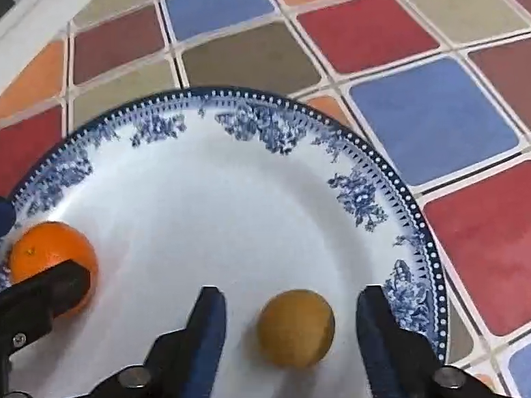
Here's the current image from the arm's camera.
(1) Check whether the width of the small tan speckled fruit at (297, 320) is under 5.1 centimeters.
Solution: yes
(2) Depth-wise, the blue-and-white plate or the small tan speckled fruit at (297, 320): which comes first?
Solution: It's the small tan speckled fruit.
